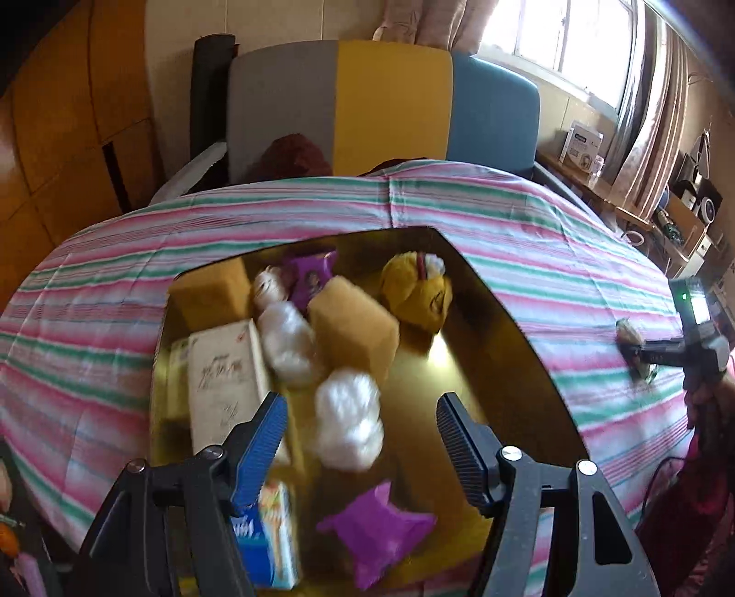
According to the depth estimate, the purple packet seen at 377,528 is 4.8 inches from the camera.
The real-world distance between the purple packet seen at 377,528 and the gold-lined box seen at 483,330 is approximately 7.4 inches.
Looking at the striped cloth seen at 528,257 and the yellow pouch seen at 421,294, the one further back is the striped cloth.
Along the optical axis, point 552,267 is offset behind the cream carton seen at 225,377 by 7.9 inches.
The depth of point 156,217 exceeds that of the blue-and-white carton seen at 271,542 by 10.6 inches.
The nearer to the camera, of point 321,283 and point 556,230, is point 321,283.
